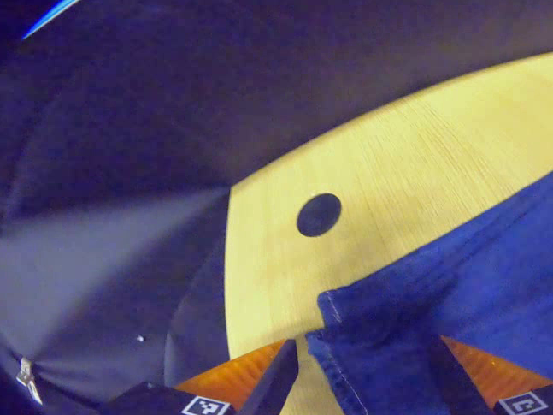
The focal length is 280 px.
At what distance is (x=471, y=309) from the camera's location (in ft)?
0.47

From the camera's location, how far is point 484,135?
0.22 meters

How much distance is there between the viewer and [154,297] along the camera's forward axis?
1.355 feet

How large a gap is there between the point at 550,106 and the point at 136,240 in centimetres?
60.1

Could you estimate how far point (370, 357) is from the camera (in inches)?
6.67

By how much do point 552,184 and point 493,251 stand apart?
0.319ft

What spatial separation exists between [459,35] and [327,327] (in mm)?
376

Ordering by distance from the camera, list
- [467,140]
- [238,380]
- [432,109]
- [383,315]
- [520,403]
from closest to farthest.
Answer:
[520,403]
[238,380]
[383,315]
[467,140]
[432,109]

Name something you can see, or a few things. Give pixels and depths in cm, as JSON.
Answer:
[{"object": "wooden table", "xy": [414, 157], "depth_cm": 26.2}, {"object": "cuffs", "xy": [362, 354], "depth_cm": 17.4}]

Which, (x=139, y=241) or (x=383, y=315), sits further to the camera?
(x=139, y=241)

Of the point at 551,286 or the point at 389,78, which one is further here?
the point at 389,78

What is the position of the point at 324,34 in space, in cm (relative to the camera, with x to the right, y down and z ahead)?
(2.9, -18.5, 20.9)

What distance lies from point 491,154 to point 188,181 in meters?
0.38

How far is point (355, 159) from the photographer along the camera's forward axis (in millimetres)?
313

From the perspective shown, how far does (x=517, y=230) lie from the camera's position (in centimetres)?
15.0

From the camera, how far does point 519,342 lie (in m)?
0.11

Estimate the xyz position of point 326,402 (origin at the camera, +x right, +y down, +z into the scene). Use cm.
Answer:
(2.7, 18.3, 17.1)

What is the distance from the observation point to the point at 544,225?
13.5cm
